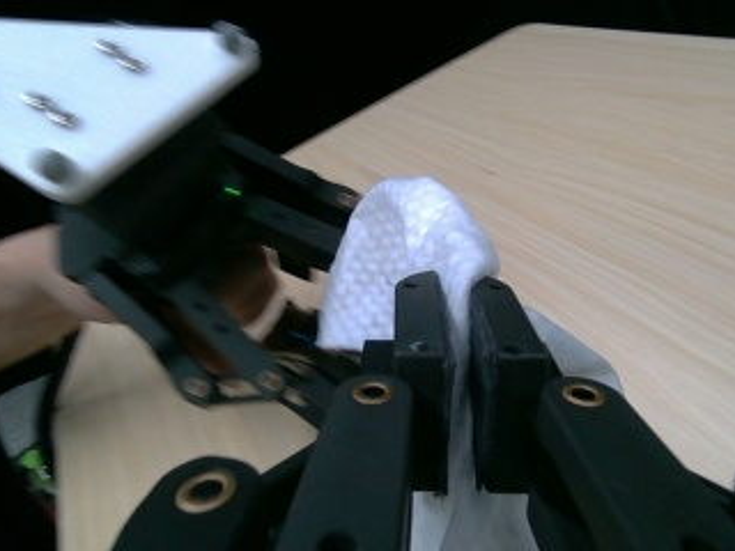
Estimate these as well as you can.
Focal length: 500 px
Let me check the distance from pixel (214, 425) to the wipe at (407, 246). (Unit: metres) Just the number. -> 0.206
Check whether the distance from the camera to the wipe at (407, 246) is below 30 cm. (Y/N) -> Y.
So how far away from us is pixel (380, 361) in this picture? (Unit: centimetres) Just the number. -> 8.7
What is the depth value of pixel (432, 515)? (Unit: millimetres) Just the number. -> 83
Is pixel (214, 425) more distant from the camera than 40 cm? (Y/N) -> N.
